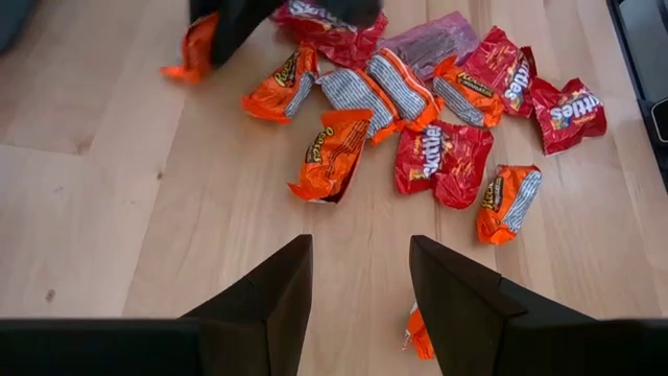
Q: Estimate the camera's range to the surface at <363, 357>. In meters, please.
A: 0.200 m.
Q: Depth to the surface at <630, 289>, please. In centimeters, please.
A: 25.7 cm.
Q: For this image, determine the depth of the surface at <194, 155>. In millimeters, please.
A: 224 mm.
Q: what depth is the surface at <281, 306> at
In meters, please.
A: 0.066 m.
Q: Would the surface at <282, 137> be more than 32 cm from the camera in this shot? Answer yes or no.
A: No.
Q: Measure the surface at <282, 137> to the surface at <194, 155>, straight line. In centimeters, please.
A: 6.0 cm.
